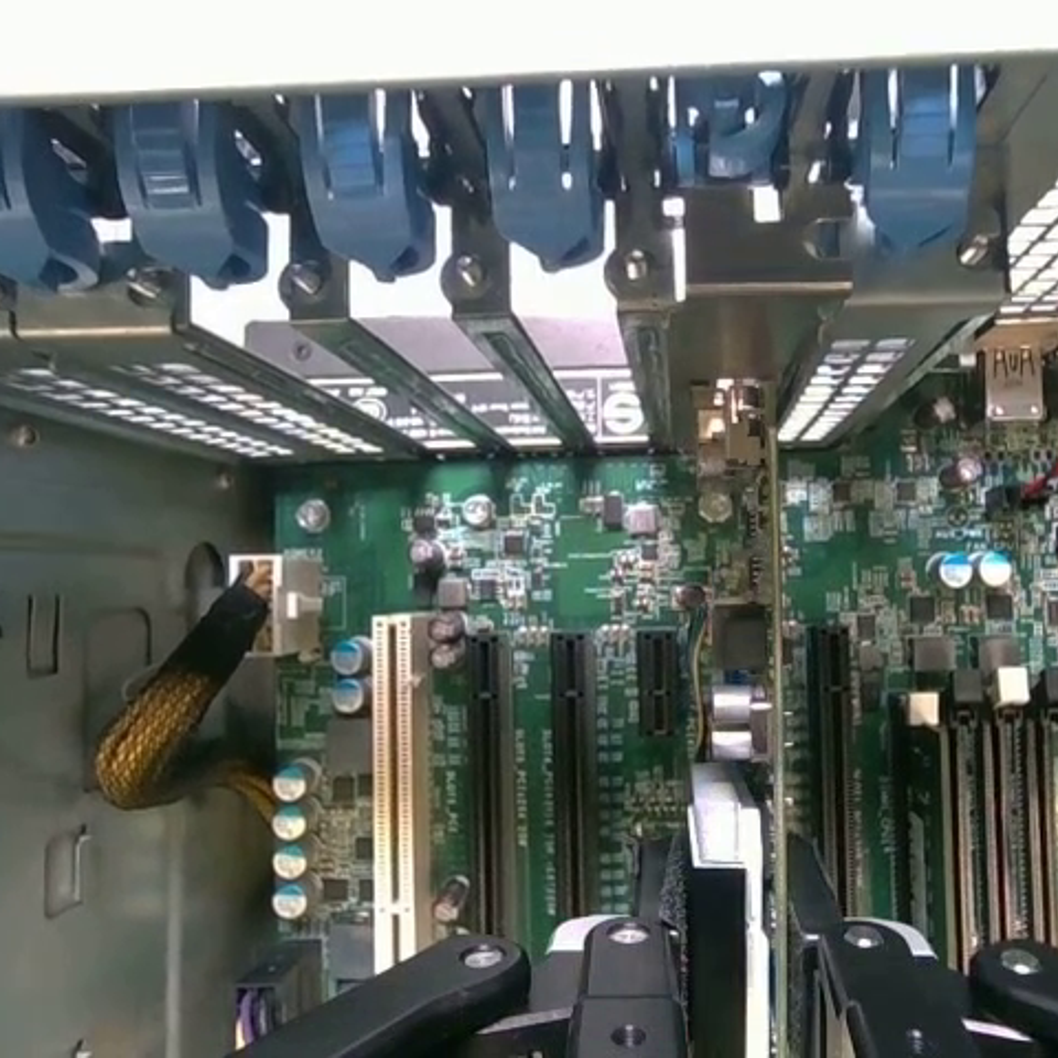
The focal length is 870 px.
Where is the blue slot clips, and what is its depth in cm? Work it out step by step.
Location: (538, 166)
Edges: (489, 182), (597, 172)
Size in pixels = √((597 − 489)² + (182 − 172)²) = 108 px
Real size ≈ 1.2 cm
Depth = focal length × real size ÷ size in pixels = 870 × 1.2 ÷ 108 = 9.7 cm
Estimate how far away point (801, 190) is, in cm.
10.1
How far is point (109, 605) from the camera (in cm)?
16.7
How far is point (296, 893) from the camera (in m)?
0.204
